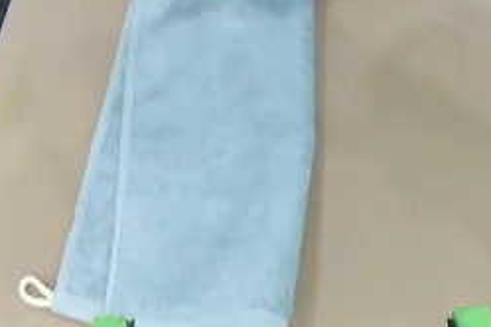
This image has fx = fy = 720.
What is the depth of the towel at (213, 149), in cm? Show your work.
Actual span ~ 18.0 cm
Edge pixels: (97, 133), (312, 163)
Span in the image = sqrt((312 - 97)**2 + (163 - 133)**2) = 217 px
Distance from the camera = focal length * actual span / span in the image = 720 * 18.0 / 217 = 59.7 cm
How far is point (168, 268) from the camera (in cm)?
53.1
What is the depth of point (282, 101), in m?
0.595
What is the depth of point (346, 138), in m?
0.582
